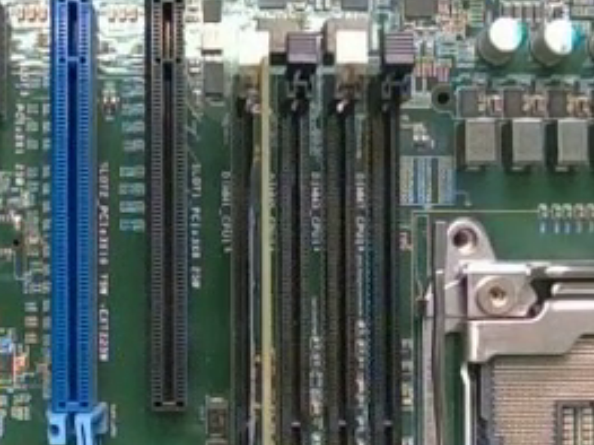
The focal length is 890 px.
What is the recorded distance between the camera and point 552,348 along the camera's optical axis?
0.666 feet

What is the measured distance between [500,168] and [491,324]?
3.6 centimetres

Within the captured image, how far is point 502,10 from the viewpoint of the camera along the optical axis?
0.694ft

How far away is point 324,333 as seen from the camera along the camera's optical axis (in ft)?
0.658

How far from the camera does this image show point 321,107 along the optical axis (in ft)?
0.658

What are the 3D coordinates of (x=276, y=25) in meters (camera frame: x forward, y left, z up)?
(0.204, 0.005, 0.045)

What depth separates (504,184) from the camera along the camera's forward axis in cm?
20.9

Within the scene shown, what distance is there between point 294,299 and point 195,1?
0.233ft

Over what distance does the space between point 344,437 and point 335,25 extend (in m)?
0.090

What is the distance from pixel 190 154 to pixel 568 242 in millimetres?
89

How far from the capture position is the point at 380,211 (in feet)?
0.669

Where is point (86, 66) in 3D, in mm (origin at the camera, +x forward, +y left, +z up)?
(192, 46, 34)

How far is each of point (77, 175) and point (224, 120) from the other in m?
0.035

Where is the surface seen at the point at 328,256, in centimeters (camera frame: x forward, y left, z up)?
(20.2, -0.7, -0.8)

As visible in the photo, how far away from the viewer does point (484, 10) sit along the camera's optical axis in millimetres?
211

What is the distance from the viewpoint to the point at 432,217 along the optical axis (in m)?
0.206

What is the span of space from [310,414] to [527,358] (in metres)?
0.050

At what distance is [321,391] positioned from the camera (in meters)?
0.200
